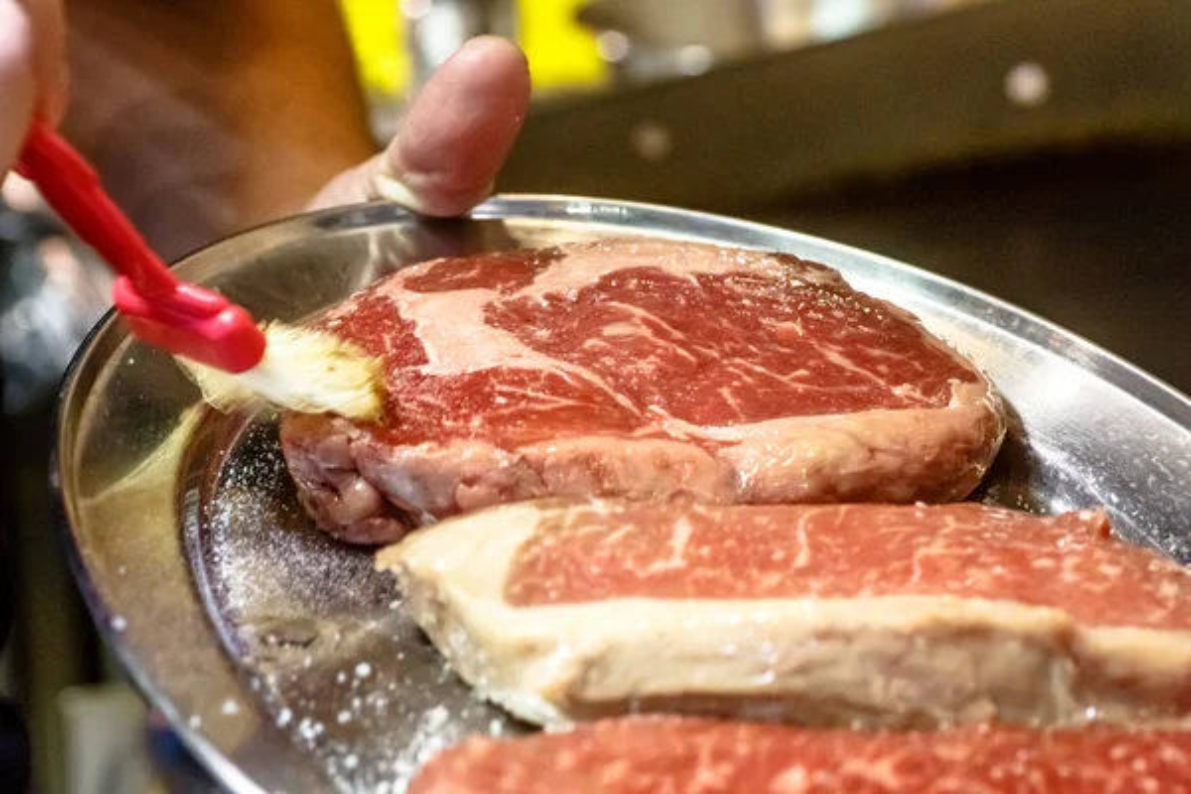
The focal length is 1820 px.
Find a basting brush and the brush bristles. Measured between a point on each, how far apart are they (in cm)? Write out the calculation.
Basting brush: pixel (203, 312), depth ~ 41.7 cm
Brush bristles: pixel (300, 376), depth ~ 42.5 cm
Difference across the image ~ 2.5 cm
Depth difference = 42.5 - 41.7 = 0.8 cm
Distance = sqrt(difference across the image**2 + depth difference**2) = sqrt(2.5**2 + 0.8**2) = 2.6 cm
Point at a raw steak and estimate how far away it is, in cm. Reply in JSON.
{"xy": [640, 390], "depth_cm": 44.5}
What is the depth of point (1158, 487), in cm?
47.5
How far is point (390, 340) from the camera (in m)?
0.455
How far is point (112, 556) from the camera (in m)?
0.401
